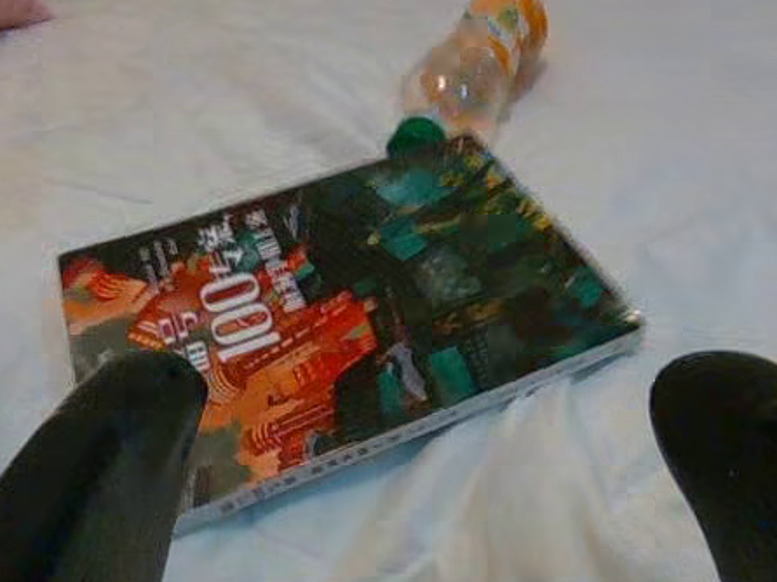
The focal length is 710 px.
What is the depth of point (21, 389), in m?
0.280
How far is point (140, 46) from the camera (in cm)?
53.0
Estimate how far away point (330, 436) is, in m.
0.243
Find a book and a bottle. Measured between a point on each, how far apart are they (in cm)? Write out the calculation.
Book: pixel (354, 309), depth: about 28.4 cm
Bottle: pixel (455, 94), depth: about 41.3 cm
Gap in the image plane: about 13.8 cm
Depth gap = 41.3 - 28.4 = 12.9 cm
Total distance = sqrt(gap in the image plane^2 + depth gap^2) = sqrt(13.8^2 + 12.9^2) = 18.9 cm
